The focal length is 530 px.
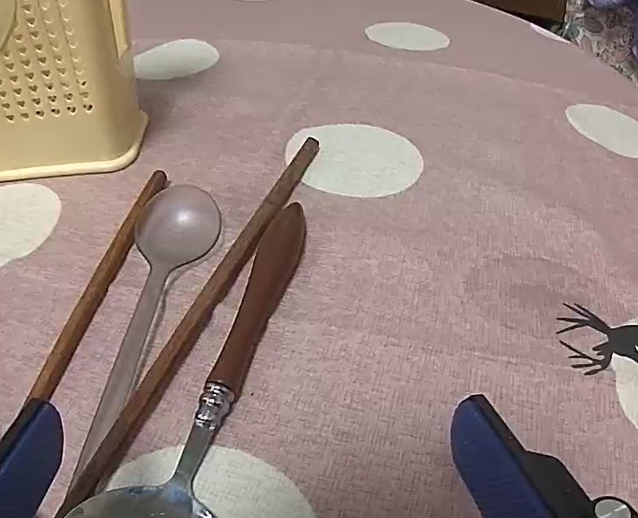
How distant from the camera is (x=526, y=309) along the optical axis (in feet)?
0.652

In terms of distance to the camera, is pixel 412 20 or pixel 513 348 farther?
pixel 412 20

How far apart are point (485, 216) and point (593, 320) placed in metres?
0.072

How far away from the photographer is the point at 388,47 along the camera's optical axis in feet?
1.281

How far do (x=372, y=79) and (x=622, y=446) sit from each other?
27.4 centimetres

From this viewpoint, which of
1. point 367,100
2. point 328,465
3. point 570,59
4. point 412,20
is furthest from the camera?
point 412,20

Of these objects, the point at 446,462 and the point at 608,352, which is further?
the point at 608,352

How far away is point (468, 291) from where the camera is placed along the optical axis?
0.675 ft

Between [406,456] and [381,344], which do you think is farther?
[381,344]

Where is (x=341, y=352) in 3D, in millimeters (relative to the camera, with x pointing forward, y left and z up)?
(183, -8, -32)

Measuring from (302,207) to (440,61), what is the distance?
208 millimetres

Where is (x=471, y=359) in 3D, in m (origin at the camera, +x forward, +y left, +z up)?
(0.182, -0.055, -0.035)

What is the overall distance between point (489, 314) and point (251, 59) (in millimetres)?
263

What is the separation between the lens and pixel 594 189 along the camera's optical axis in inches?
10.27

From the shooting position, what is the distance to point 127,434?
15.3cm

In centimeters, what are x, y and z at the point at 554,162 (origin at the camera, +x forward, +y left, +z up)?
(27.6, -13.3, 5.3)

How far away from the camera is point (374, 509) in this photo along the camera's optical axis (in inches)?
5.59

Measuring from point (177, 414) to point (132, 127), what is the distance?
0.561ft

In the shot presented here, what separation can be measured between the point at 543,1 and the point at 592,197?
468 millimetres

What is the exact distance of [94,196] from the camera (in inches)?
9.74

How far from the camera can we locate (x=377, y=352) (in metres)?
0.184

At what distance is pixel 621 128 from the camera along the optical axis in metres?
0.315

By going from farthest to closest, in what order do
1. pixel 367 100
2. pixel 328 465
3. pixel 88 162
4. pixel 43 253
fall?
pixel 367 100 → pixel 88 162 → pixel 43 253 → pixel 328 465
